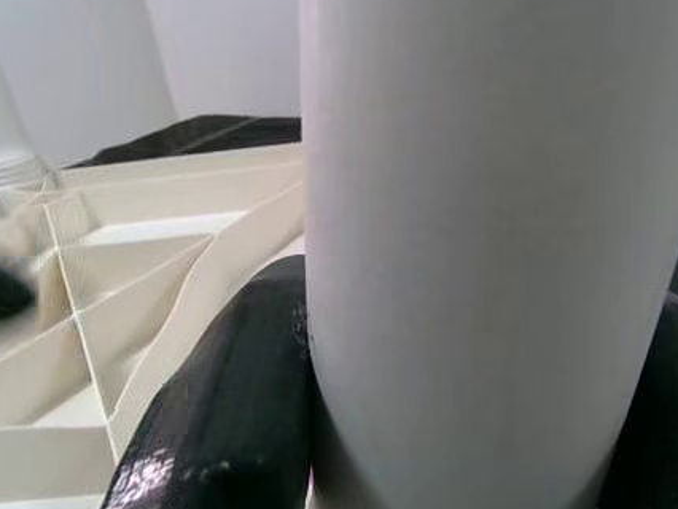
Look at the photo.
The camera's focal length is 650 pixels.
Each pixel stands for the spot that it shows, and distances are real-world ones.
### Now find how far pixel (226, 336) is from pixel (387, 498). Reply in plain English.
It comes to 2.3 centimeters.

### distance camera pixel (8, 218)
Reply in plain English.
It's 47.6 centimeters away.

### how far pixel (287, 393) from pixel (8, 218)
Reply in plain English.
Somewhere around 47.6 centimeters.

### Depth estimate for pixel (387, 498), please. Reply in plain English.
It's roughly 6.3 centimeters from the lens.

